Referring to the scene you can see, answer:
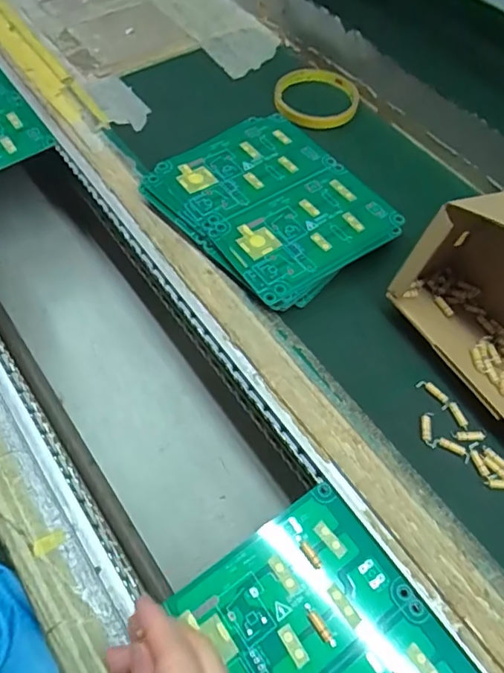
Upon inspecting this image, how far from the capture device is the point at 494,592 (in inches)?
12.02

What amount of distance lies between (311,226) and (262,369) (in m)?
0.13

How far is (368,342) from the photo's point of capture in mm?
390

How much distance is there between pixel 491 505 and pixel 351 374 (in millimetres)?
124

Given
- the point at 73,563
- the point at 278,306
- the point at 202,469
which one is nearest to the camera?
the point at 73,563

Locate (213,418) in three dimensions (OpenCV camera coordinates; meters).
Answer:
(-0.035, 0.074, 0.475)

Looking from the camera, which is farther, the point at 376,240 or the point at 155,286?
the point at 155,286

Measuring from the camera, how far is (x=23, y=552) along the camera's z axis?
313 mm

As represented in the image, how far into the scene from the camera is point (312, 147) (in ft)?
1.54

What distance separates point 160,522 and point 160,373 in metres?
0.14

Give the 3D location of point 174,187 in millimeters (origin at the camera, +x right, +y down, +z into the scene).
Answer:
(-64, -123, 434)

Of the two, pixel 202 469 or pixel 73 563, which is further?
pixel 202 469

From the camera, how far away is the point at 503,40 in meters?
2.04

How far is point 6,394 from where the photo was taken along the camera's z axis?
0.37 meters

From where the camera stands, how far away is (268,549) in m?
0.33

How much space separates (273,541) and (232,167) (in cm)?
30.0

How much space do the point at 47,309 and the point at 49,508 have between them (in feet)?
0.91

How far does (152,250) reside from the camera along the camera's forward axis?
0.44 m

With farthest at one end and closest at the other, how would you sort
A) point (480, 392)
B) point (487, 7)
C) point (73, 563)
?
point (487, 7), point (480, 392), point (73, 563)

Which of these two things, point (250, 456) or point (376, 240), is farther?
point (250, 456)

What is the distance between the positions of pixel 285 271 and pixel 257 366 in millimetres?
75

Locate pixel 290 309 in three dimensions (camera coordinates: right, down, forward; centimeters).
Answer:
(2.9, -2.1, 39.9)

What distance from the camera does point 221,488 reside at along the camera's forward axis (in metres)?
0.45
